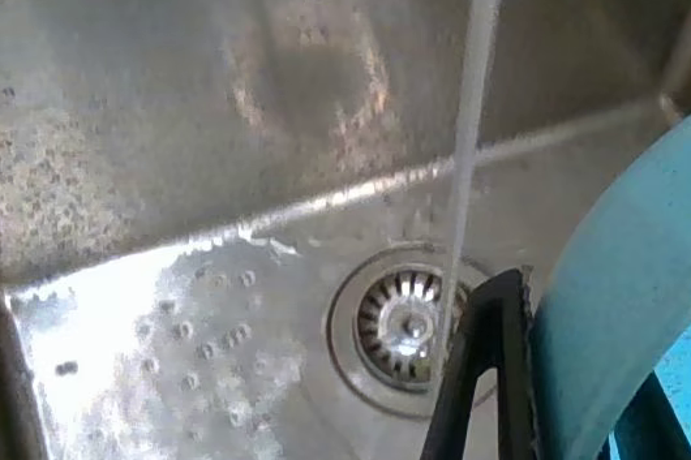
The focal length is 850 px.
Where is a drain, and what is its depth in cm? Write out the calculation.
Location: (386, 304)
Edge pixels: (329, 321), (437, 332)
Size in the image = sqrt((437 - 329)^2 + (332 - 321)^2) = 109 px
Physical size: about 6.5 cm
Distance = focal length * physical size / size in the image = 850 * 6.5 / 109 = 50.7 cm
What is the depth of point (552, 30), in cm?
48.2
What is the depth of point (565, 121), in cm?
56.7
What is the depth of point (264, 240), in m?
0.531
